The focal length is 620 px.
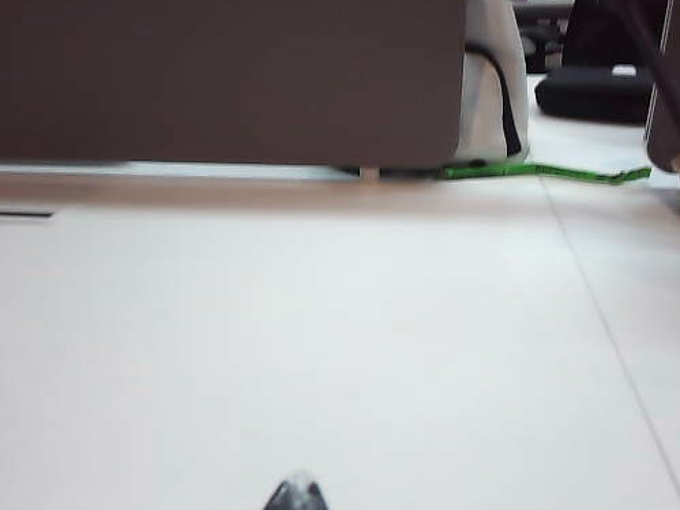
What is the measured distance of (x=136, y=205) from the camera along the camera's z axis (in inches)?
27.01

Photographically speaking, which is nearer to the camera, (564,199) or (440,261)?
(440,261)

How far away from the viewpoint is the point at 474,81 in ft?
2.399

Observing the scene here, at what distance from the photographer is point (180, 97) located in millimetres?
711

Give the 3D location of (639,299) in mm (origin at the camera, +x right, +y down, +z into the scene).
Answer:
(233, 34, 479)

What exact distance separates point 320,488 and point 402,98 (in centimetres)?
47.3

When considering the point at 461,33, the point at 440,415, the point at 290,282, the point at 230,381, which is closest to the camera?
the point at 440,415

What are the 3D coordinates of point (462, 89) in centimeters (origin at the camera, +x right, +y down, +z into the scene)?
(14.6, -19.8, 73.3)

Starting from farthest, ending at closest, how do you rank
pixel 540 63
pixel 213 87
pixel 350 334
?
pixel 540 63
pixel 213 87
pixel 350 334

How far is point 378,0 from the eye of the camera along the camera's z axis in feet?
2.096

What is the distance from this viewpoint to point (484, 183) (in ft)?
2.390

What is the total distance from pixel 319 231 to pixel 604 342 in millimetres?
288

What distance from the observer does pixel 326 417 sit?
0.363 metres

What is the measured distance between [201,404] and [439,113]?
0.438 m

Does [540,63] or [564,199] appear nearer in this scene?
[564,199]

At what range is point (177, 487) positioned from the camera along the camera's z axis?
320mm

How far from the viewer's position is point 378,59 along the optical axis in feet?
2.182

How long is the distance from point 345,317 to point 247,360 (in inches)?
3.31

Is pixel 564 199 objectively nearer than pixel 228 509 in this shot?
No

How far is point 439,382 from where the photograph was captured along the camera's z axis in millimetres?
391

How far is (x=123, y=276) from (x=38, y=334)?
94 millimetres

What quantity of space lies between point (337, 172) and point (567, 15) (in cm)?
358.0

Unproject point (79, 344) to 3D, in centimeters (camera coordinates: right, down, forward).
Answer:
(-18.2, 6.2, 44.1)
